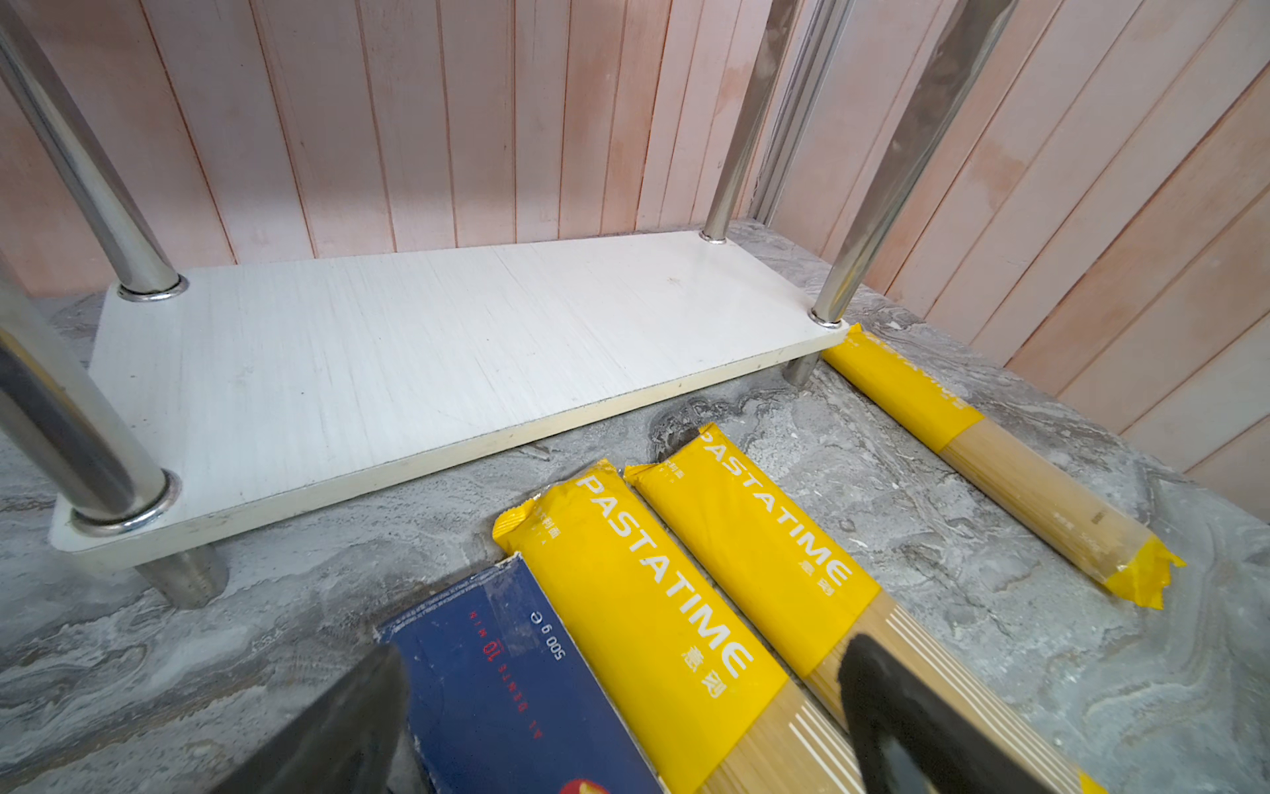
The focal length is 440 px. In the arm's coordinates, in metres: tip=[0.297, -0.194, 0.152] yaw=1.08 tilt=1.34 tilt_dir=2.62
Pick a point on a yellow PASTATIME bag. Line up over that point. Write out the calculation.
Yellow PASTATIME bag: at (690, 676)
Spot straight below the gripper: below the picture
Gap right in the picture ≈ 0.050 m
Gap up in the picture ≈ 0.043 m
Picture right, in the arm's axes = (cos(yaw), sin(yaw)) = (cos(1.08), sin(1.08)) = (0.471, 0.882)
Picture up, in the arm's axes = (-sin(yaw), cos(yaw)) = (-0.882, 0.471)
Move = gap right · picture right + gap up · picture up = 0.050 · (0.471, 0.882) + 0.043 · (-0.882, 0.471) = (-0.014, 0.064) m
Target = tip + move = (0.297, -0.194) + (-0.014, 0.064) = (0.283, -0.130) m
Distance to move = √((-0.014)² + 0.064²) = 0.066 m
Lined up already (within 0.02 m)? 0.066 ≥ 0.02, so no
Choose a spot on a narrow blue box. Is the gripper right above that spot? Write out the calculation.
Narrow blue box: at (513, 718)
Spot straight below the gripper: below the picture
Gap right in the picture ≈ -0.026 m
Gap up in the picture ≈ 0.020 m
Picture right, in the arm's axes = (cos(yaw), sin(yaw)) = (cos(1.08), sin(1.08)) = (0.471, 0.882)
Picture up, in the arm's axes = (-sin(yaw), cos(yaw)) = (-0.882, 0.471)
Move = gap right · picture right + gap up · picture up = -0.026 · (0.471, 0.882) + 0.020 · (-0.882, 0.471) = (-0.030, -0.014) m
Target = tip + move = (0.297, -0.194) + (-0.030, -0.014) = (0.267, -0.208) m
Distance to move = √((-0.030)² + (-0.014)²) = 0.033 m
Lined up (within 0.02 m)? 0.033 ≥ 0.02, so no
